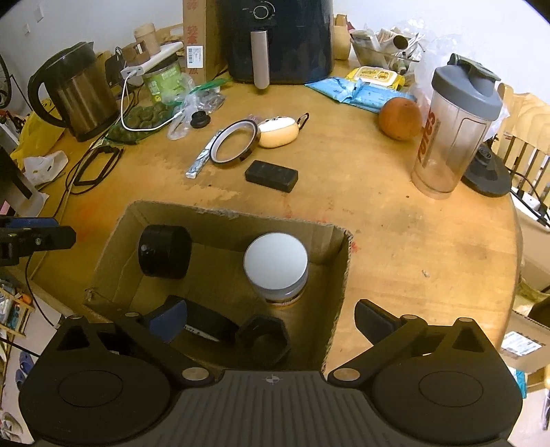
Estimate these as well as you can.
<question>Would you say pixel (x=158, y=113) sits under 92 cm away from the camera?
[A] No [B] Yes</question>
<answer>[B]</answer>
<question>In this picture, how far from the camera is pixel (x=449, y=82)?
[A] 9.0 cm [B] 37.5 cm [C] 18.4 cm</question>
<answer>[C]</answer>
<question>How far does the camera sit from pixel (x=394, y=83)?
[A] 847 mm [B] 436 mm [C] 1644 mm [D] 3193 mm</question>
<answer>[B]</answer>
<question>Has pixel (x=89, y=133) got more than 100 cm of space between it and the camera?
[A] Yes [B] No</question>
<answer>[B]</answer>
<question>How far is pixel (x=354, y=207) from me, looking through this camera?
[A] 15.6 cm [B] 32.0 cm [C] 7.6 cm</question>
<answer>[B]</answer>
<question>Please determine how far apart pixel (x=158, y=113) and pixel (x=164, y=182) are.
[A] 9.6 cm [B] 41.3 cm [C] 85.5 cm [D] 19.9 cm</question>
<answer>[D]</answer>
